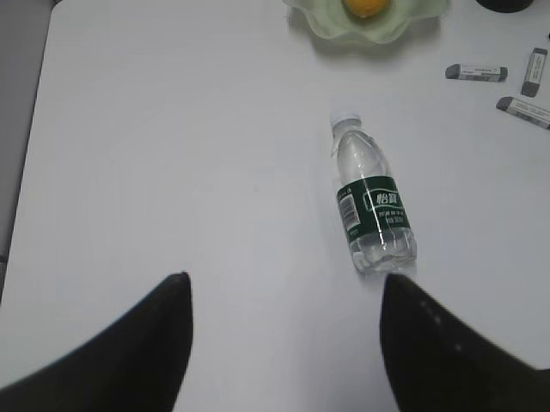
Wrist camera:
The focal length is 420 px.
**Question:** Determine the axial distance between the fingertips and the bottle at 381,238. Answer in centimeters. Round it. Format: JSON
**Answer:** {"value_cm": 24}

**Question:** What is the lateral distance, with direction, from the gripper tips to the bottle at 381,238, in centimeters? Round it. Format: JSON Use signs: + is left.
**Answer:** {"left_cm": -9}

